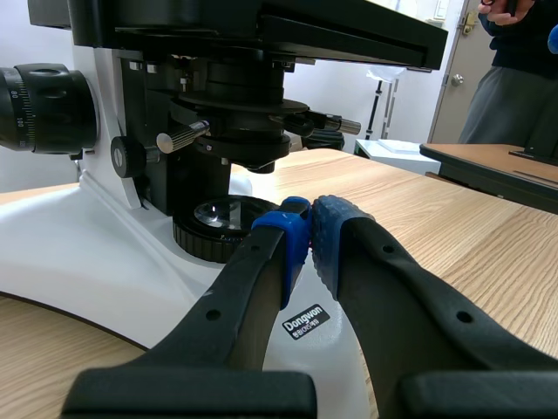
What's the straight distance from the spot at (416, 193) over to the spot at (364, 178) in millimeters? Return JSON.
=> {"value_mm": 90}
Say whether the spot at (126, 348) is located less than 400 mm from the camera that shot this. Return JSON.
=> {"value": true}
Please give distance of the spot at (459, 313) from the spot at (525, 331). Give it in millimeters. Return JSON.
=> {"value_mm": 250}
